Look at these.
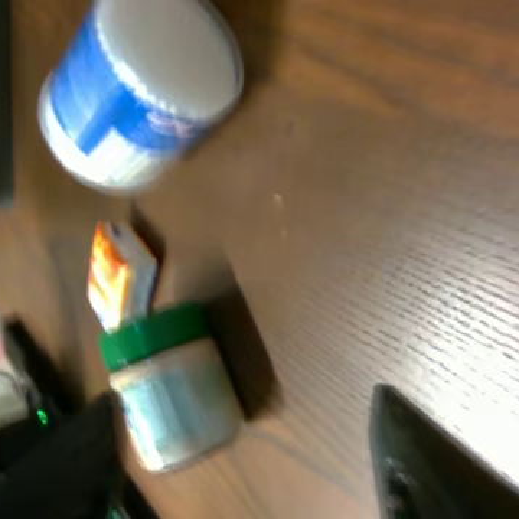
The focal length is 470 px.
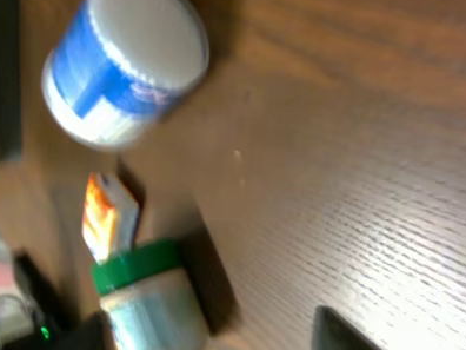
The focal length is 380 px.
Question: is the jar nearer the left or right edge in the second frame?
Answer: left

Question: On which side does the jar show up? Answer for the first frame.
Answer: left

